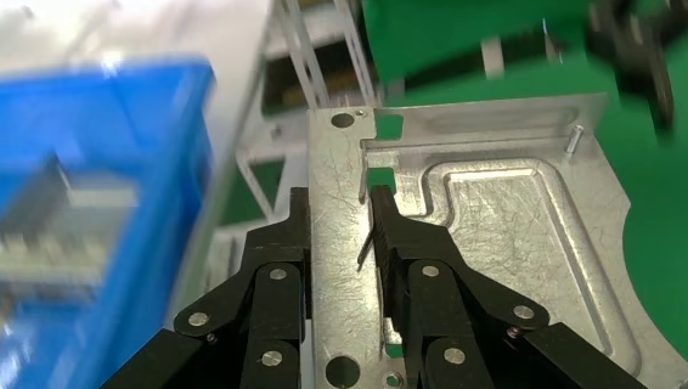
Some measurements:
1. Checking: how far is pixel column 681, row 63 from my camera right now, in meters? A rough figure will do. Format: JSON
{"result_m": 0.66}
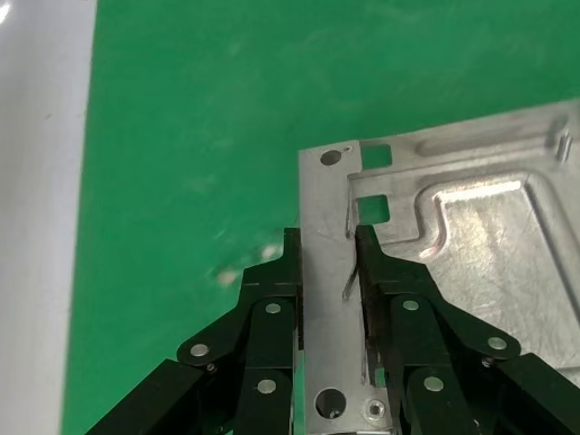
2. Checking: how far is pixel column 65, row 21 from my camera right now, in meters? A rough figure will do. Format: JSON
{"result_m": 0.46}
